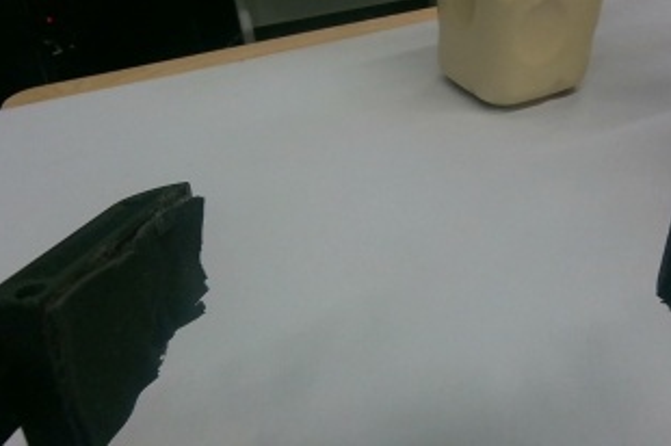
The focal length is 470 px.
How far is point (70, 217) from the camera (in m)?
0.24
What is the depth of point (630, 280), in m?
0.19
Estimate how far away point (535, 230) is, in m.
0.21
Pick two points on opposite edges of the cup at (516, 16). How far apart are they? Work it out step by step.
True size ≈ 9.7 cm
Opposite edges: (440, 16), (598, 16)
Size in the image = 598 - 440 = 158 px
